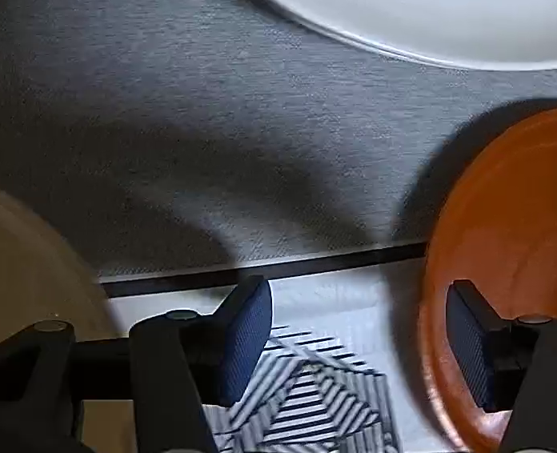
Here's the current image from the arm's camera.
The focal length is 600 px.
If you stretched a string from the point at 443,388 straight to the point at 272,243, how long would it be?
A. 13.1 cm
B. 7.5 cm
B
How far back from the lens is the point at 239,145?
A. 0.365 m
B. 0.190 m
B
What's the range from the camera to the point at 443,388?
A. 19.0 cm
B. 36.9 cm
A
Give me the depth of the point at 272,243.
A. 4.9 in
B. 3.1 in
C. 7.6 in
C
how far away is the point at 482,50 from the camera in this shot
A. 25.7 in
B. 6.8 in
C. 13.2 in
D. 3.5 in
B
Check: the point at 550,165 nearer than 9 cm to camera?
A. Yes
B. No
B
